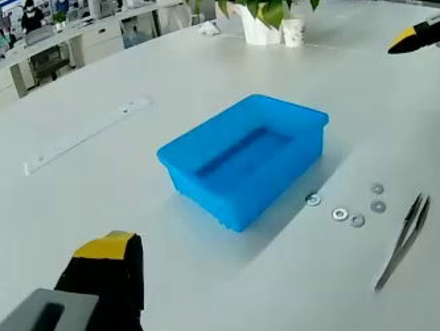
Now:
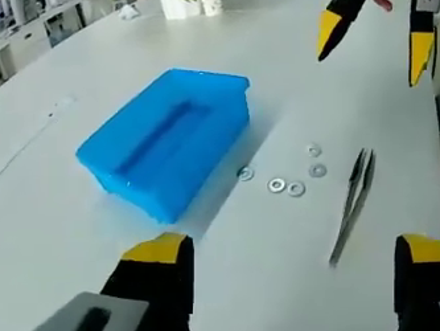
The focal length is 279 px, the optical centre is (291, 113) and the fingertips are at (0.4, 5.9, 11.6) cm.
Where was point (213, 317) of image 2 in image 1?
[264, 325]
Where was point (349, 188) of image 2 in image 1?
[403, 226]
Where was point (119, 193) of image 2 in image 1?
[191, 196]
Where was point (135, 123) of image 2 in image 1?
[216, 137]
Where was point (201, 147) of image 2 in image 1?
[279, 170]
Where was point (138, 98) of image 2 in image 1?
[222, 115]
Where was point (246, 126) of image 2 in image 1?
[319, 157]
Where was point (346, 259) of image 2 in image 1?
[391, 287]
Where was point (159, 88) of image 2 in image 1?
[242, 109]
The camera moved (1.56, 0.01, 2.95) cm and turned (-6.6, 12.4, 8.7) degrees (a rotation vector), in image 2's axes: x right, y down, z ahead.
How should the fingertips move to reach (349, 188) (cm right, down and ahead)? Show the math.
Same point in image 1: (403, 226)
Lens distortion: too large to triangulate
Depth: about 23.3 cm
Right of the camera: about 5.0 cm
Down from the camera: about 6.6 cm
Offset = (right, down, depth) - fingertips = (5.0, 6.6, 23.3) - (0.4, 5.9, 11.6) = (4.6, 0.7, 11.7) cm
Is that point where the fingertips would close? no
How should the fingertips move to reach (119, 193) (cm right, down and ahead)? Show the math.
Same point in image 1: (191, 196)
Lens distortion: too large to triangulate
Depth: about 21.9 cm
Right of the camera: about -16.3 cm
Down from the camera: about 7.6 cm
Offset = (right, down, depth) - fingertips = (-16.3, 7.6, 21.9) - (0.4, 5.9, 11.6) = (-16.7, 1.7, 10.3) cm
Is that point where the fingertips would close? no
